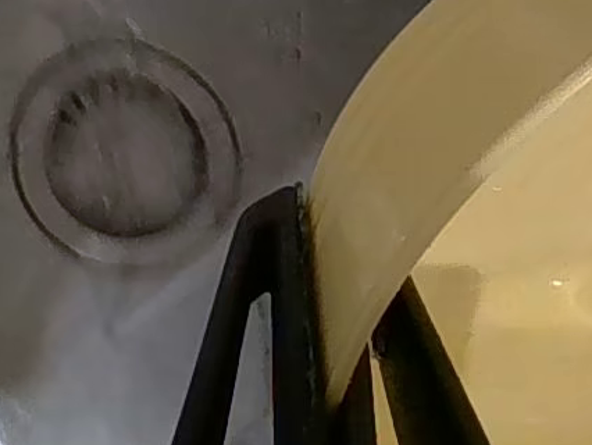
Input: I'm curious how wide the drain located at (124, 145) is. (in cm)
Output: 11.6 centimetres.
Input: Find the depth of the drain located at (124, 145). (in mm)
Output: 455 millimetres.
